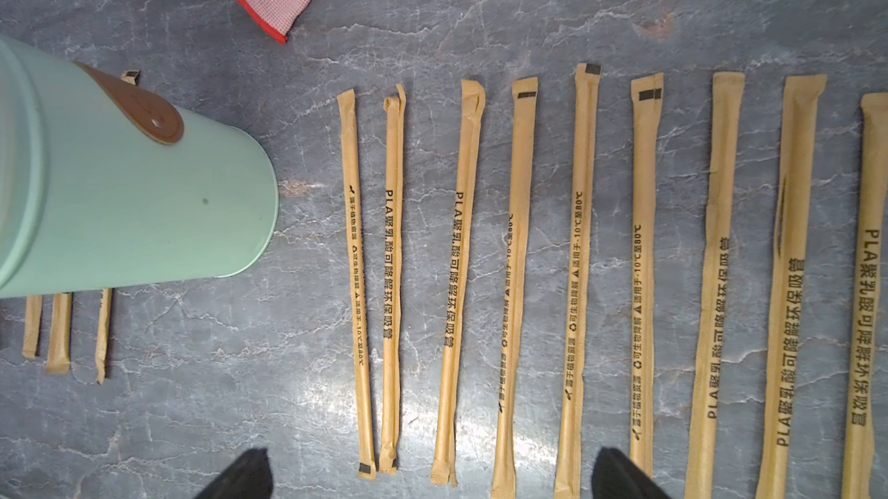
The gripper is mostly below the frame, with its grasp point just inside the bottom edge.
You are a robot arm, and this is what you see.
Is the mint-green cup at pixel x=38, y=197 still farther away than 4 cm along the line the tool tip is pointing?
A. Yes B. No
A
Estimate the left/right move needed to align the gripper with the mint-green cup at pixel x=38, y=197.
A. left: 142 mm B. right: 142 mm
A
